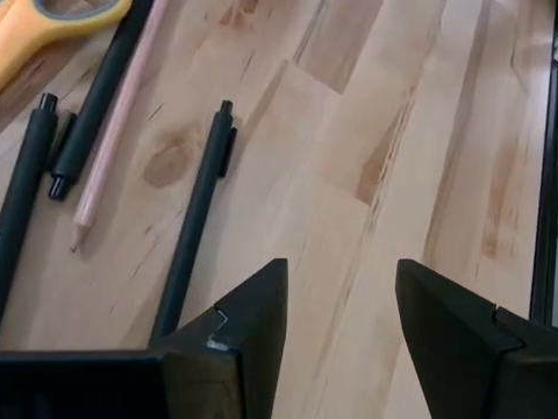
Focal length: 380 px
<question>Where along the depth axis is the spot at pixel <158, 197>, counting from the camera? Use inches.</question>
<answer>7.5in</answer>
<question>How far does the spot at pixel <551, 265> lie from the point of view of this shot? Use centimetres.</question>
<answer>26.6cm</answer>
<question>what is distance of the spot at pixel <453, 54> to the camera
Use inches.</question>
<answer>12.1in</answer>
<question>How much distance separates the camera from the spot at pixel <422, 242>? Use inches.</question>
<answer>9.2in</answer>
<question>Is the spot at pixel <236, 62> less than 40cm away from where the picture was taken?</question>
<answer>yep</answer>
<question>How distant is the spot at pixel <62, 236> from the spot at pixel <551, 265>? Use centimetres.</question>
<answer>31.8cm</answer>
